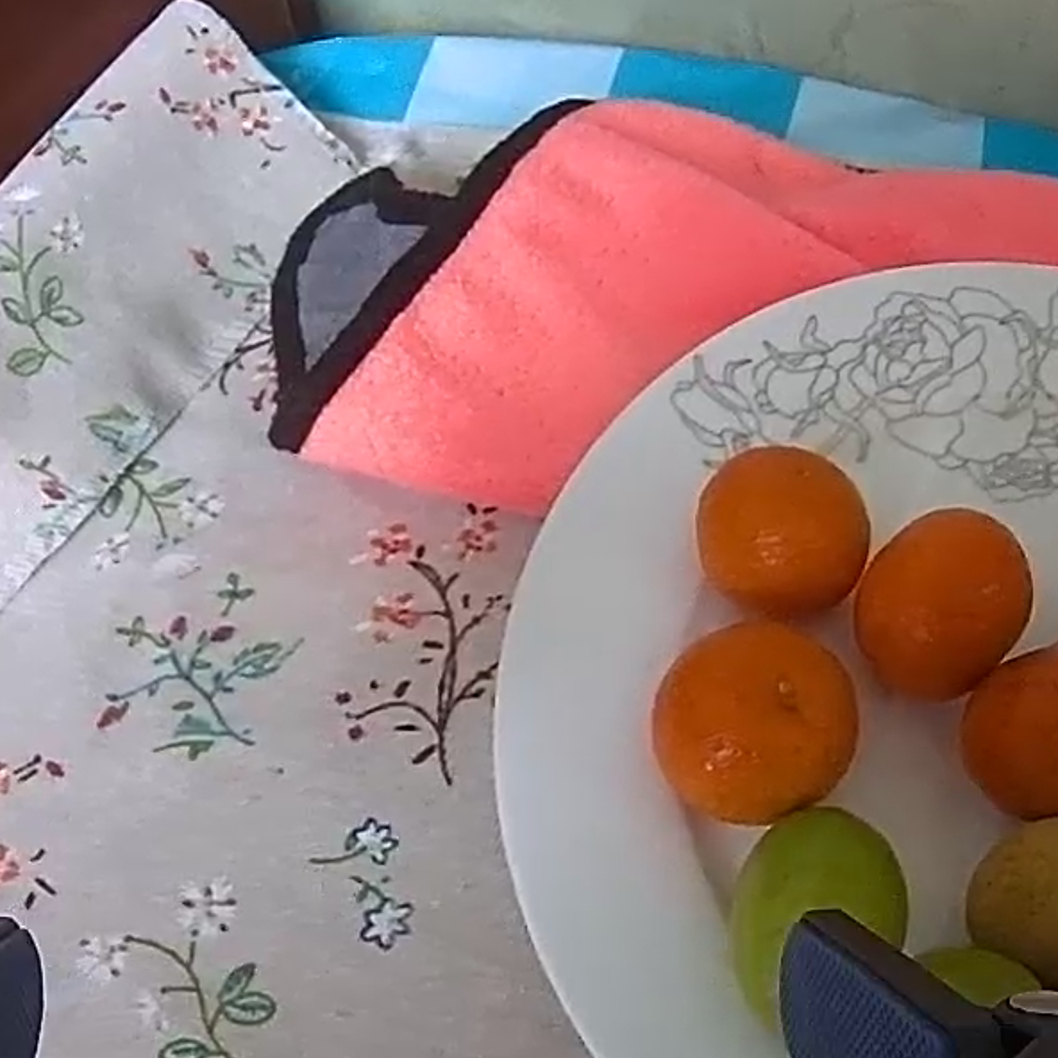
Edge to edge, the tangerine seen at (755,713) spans 3.3 cm.
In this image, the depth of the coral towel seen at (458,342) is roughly 26.6 cm.
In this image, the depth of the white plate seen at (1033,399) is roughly 25.0 cm.
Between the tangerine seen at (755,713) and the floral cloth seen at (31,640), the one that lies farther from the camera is the floral cloth.
